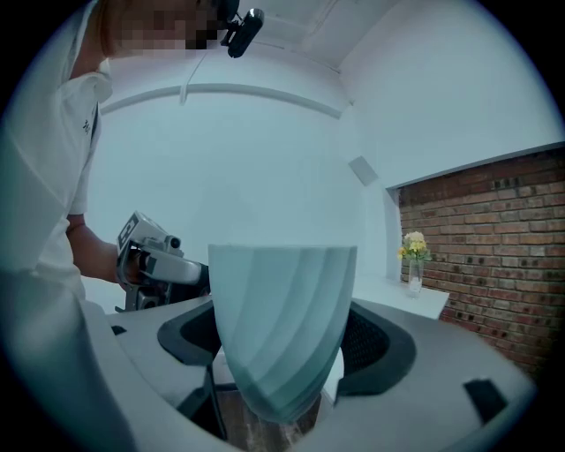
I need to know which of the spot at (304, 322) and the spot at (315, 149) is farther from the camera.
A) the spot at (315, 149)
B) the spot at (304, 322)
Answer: A
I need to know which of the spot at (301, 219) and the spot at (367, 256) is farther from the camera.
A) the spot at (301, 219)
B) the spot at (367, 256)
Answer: B
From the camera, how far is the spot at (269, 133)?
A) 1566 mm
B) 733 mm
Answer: B
